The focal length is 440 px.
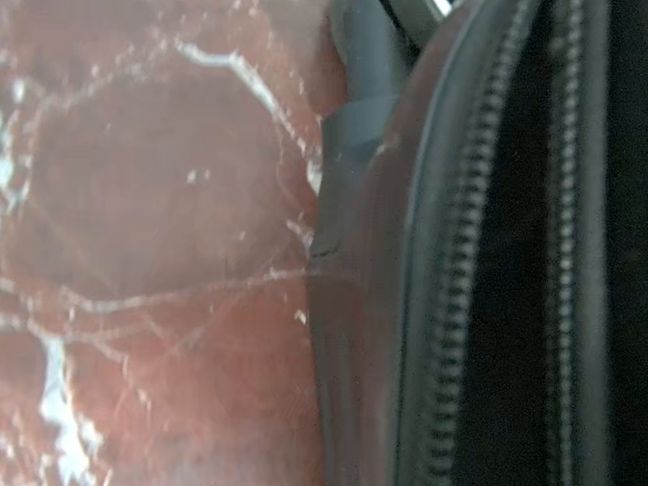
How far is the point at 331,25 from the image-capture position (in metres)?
0.179

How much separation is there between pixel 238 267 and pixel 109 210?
43 millimetres

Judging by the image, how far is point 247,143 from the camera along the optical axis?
0.166 metres

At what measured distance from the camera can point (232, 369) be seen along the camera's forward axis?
158mm

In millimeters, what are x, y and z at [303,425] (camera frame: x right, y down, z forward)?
(-7, 64, 163)

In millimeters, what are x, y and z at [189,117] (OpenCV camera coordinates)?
(-45, -40, 162)

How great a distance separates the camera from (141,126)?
15.8 cm

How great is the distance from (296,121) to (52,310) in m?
0.099

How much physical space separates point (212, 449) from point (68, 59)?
0.418 feet

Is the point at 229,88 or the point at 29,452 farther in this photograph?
the point at 229,88

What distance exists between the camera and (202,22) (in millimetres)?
166

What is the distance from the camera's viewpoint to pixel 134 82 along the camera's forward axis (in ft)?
0.520

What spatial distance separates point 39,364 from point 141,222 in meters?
0.049

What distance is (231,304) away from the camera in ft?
0.526

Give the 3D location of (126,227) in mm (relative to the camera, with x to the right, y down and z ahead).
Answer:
(-62, -4, 154)

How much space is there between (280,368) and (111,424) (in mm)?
54

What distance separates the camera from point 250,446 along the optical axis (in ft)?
0.518

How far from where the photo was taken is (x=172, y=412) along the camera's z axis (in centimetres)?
15.3
